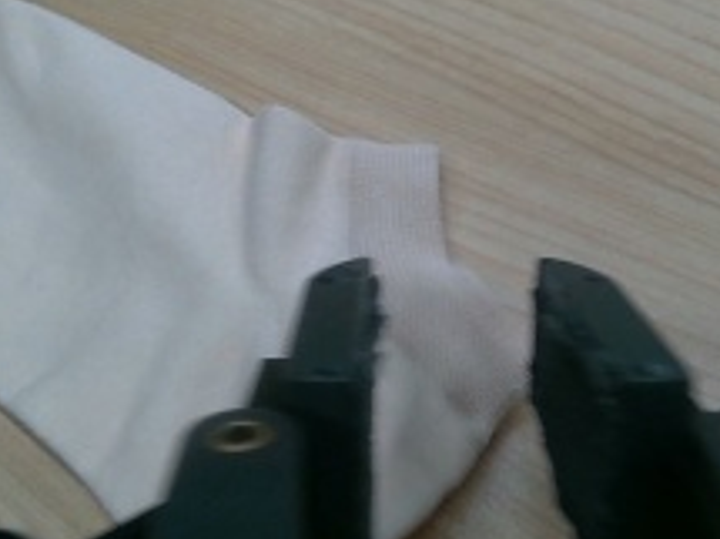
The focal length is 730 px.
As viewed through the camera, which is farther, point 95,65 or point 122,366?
point 95,65

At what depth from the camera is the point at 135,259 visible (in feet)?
0.473

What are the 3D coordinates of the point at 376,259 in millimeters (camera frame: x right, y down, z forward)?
(3, -2, 133)

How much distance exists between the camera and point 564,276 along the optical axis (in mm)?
93

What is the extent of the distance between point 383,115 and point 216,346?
0.230ft

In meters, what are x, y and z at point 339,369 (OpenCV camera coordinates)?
(-0.002, 0.010, 0.074)

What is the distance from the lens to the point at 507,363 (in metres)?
0.112

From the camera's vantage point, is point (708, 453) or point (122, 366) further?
point (122, 366)

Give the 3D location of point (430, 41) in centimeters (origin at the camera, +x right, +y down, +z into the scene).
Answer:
(1.7, -5.5, 17.5)

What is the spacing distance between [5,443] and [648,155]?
13.9 cm

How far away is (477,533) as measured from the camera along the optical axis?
11.7cm

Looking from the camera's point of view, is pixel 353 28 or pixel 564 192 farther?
pixel 353 28

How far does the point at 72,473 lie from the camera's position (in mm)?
126

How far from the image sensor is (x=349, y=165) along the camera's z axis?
0.511 feet

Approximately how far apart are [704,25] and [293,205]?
0.338ft

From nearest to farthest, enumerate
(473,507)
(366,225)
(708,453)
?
(708,453), (473,507), (366,225)

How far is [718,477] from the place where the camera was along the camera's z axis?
6.2 cm

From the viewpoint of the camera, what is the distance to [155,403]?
120 mm

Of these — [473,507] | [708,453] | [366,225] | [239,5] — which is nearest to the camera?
[708,453]

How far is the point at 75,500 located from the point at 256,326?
0.131 ft

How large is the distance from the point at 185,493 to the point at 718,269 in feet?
0.359

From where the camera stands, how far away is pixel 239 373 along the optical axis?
119 millimetres

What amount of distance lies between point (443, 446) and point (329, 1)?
0.128m
